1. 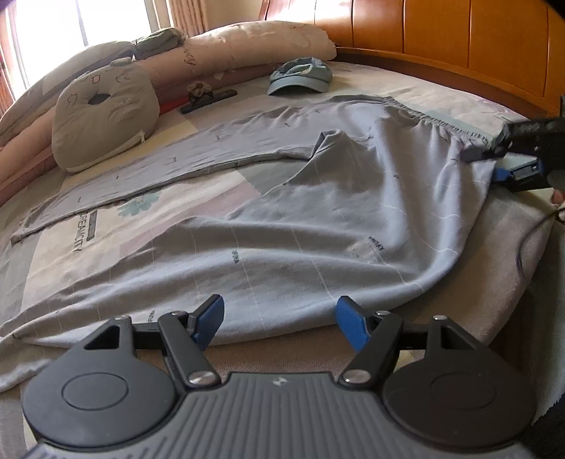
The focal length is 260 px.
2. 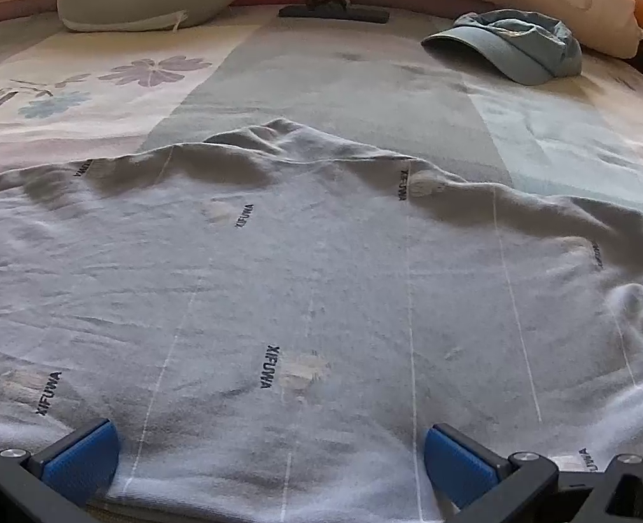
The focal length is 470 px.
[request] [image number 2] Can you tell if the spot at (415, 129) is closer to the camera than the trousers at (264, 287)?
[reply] No
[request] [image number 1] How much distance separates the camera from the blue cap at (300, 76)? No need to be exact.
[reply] The camera is 58 cm from the blue cap at (300, 76).
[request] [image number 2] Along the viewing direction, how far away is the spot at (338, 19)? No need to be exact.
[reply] 64 cm or so.
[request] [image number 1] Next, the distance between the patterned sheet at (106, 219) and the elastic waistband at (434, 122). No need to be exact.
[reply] Straight line: 53 cm.
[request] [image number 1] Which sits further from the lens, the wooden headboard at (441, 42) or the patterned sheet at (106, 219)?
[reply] It would be the wooden headboard.
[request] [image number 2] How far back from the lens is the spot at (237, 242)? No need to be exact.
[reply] 21 cm from the camera.
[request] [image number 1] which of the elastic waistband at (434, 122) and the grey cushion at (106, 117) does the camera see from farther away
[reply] It's the grey cushion.
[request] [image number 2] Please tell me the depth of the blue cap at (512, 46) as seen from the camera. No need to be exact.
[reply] 51 cm from the camera.
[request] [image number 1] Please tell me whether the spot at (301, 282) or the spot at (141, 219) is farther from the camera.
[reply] The spot at (141, 219) is the more distant one.
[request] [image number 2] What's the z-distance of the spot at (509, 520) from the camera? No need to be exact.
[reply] 6 cm.
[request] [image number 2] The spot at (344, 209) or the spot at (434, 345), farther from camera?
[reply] The spot at (344, 209) sits farther back.
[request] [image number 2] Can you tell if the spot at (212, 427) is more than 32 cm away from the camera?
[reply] No
